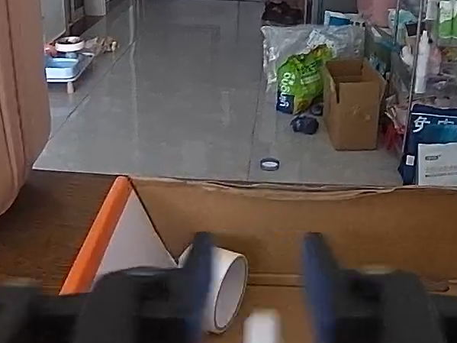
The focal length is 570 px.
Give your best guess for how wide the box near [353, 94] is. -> Approximately 217mm
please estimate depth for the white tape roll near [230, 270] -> Approximately 283mm
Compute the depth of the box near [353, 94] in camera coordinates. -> Approximately 2103mm
